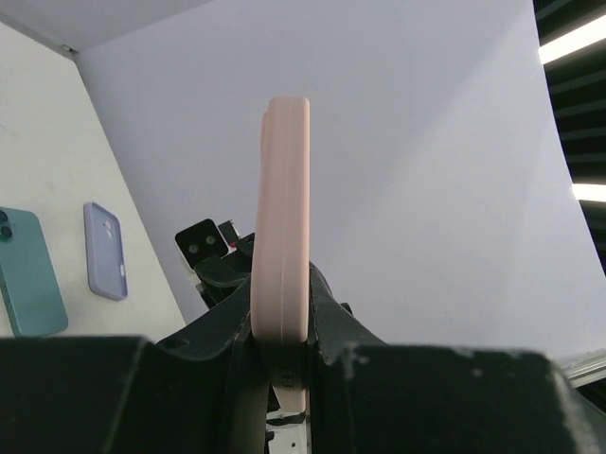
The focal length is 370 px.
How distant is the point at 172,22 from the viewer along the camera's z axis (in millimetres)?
749

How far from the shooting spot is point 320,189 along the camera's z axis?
2.661 feet

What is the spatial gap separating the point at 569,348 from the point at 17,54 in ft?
4.086

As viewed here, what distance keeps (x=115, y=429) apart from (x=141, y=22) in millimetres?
874

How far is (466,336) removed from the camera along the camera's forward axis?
882 mm

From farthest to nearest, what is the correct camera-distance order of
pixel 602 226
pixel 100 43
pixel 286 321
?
1. pixel 602 226
2. pixel 100 43
3. pixel 286 321

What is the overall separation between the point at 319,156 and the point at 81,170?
1.468ft

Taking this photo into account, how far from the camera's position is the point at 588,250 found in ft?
2.833

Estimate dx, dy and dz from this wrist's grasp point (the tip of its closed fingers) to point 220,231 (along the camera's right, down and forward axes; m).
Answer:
(-0.075, -0.017, 0.217)

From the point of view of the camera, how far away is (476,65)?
2.601 feet

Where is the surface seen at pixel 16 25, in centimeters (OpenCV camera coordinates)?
(-45.2, -32.8, 58.6)

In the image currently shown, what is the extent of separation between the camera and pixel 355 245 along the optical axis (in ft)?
2.738

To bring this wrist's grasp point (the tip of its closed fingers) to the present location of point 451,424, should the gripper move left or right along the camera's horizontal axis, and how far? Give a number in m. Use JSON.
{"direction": "right", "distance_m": 0.017}

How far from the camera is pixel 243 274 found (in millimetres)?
291

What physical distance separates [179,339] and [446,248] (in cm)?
85.0

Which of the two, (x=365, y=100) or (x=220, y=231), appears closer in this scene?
(x=220, y=231)

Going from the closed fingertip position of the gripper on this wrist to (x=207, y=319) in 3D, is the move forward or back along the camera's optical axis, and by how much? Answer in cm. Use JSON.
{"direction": "back", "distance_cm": 6.0}

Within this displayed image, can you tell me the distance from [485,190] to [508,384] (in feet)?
2.952

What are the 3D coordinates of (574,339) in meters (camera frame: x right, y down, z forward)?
(0.661, 0.261, 0.889)

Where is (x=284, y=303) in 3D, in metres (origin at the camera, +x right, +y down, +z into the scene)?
(-0.004, 0.015, 0.080)

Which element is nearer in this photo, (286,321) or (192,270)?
(286,321)

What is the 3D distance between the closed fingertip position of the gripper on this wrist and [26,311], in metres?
0.373

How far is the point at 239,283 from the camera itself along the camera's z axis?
27.3cm

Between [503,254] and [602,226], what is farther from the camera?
[602,226]

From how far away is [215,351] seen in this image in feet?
0.217

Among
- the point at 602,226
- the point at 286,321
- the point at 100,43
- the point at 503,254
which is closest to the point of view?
the point at 286,321

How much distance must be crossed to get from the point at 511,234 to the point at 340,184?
41.5 centimetres
